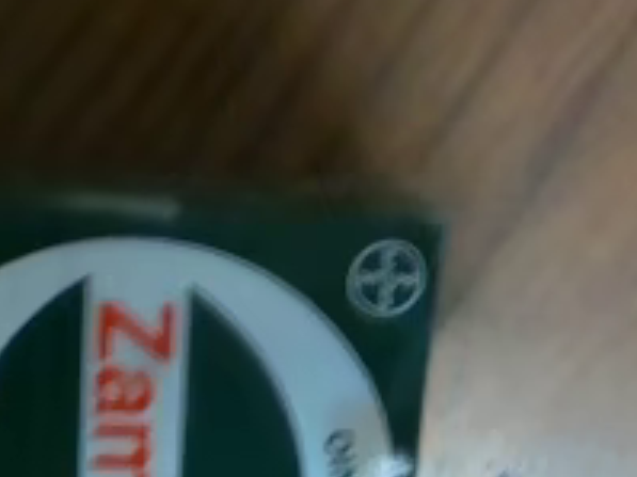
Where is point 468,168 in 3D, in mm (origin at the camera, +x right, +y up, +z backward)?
(18, 9, -132)

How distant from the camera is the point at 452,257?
0.133 meters

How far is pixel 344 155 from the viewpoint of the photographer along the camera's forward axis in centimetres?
12.8

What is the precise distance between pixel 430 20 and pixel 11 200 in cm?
5.7

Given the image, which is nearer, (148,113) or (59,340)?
(59,340)

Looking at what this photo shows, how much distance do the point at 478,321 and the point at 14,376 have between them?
0.203 feet

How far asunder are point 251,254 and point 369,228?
0.039ft

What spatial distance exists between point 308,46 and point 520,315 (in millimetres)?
44

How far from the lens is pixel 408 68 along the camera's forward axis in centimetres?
12.8

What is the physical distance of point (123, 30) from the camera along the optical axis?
120 mm

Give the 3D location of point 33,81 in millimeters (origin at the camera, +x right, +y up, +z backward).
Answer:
(-33, 18, -119)

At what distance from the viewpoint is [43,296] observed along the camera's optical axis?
0.324 ft

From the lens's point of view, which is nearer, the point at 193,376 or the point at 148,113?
the point at 193,376

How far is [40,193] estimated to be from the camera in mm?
100

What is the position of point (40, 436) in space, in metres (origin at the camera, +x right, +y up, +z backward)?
(-0.028, -0.020, -0.100)

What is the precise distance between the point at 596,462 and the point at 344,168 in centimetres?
5.3

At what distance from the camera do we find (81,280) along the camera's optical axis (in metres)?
0.099

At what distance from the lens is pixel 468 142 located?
13.1cm

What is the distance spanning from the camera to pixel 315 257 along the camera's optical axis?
104mm

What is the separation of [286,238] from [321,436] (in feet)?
0.069
